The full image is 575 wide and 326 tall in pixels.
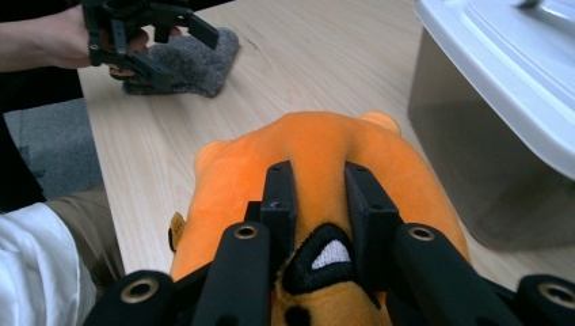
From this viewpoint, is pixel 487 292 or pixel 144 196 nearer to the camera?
pixel 487 292

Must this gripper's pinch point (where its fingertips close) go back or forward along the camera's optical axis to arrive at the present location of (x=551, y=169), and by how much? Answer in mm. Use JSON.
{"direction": "forward", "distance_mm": 58}

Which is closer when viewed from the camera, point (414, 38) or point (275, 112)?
point (275, 112)

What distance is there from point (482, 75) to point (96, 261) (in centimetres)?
44.1

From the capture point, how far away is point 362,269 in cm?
7.6

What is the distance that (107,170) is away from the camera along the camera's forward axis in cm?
32.9

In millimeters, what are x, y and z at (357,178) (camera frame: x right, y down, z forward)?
(21, 5, 90)

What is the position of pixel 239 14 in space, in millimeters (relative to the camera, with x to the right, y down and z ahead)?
(-93, -287, 567)

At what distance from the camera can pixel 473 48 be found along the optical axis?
7.96 inches

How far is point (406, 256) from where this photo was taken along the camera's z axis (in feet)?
0.206

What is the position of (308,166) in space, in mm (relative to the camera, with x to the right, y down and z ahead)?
(7, 1, 98)

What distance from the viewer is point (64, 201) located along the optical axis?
1.308ft

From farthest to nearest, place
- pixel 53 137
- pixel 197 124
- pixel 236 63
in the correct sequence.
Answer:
pixel 53 137, pixel 236 63, pixel 197 124

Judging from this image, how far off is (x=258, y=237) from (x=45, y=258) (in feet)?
1.228

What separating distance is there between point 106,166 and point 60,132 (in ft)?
4.419

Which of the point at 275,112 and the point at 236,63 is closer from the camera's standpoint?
the point at 275,112

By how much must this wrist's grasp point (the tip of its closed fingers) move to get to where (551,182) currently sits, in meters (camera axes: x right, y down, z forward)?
(0.149, 0.005, 0.063)

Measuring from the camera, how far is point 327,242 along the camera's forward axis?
7.9 cm

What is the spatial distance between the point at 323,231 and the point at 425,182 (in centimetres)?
5.1

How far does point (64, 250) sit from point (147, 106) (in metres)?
0.201

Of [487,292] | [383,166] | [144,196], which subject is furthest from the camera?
[144,196]

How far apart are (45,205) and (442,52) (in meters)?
0.496

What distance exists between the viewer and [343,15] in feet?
1.788

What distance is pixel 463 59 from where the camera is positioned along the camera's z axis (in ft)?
0.668

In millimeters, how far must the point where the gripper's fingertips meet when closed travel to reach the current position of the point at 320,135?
19

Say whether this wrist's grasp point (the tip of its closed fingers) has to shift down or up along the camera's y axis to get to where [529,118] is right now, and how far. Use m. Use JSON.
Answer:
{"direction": "up", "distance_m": 0.030}

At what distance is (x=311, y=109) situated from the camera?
1.236 ft
